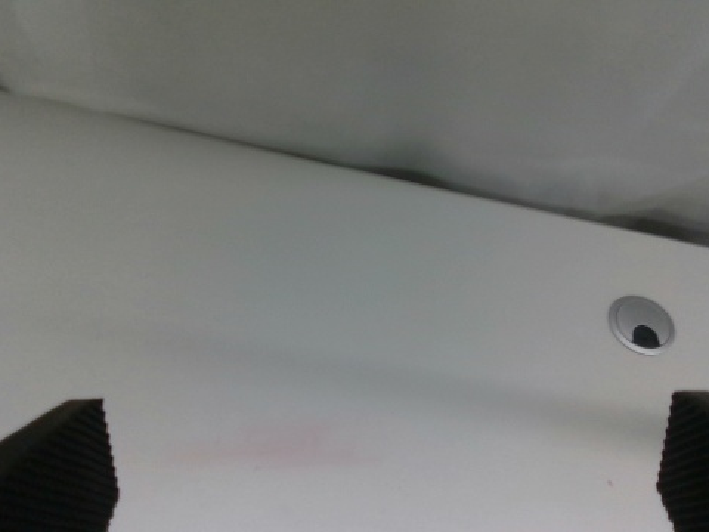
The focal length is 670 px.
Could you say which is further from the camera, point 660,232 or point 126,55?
point 660,232

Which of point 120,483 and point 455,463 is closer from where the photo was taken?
point 120,483

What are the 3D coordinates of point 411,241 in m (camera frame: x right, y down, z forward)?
(0.050, -0.021, 0.581)

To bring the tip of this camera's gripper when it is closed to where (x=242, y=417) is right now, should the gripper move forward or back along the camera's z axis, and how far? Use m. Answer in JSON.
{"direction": "forward", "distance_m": 0.354}

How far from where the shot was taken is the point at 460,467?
18.72 inches

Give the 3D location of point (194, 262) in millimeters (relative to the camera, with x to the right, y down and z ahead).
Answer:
(-129, -3, 538)

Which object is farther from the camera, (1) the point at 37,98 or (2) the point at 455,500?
(1) the point at 37,98

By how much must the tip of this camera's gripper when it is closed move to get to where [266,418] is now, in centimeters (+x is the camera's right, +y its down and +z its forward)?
(-7.0, 7.6, 35.6)

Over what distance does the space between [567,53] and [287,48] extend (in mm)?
216

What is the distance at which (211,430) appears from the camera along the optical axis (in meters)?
0.464

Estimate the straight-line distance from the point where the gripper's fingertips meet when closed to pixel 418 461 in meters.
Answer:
0.373

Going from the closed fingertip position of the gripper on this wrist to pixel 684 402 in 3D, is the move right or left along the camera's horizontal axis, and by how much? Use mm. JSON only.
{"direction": "right", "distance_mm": 48}

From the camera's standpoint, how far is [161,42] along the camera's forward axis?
1.747 ft

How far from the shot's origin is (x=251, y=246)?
554mm

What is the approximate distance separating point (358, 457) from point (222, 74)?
1.069 feet

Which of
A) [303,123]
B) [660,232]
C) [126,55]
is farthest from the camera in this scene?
[660,232]

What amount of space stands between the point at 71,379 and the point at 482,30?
0.390 meters

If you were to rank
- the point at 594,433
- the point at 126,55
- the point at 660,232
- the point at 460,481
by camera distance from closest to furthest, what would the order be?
1. the point at 460,481
2. the point at 594,433
3. the point at 126,55
4. the point at 660,232

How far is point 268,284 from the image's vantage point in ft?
1.760

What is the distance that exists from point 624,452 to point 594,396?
0.151 ft

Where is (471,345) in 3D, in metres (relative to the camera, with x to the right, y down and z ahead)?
(0.094, 0.063, 0.533)

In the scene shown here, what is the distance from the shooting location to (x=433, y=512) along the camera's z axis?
456mm

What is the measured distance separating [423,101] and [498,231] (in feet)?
0.444

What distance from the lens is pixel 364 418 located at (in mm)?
485

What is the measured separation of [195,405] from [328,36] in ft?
0.963

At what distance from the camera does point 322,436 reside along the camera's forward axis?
0.473 metres

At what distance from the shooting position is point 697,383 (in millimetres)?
545
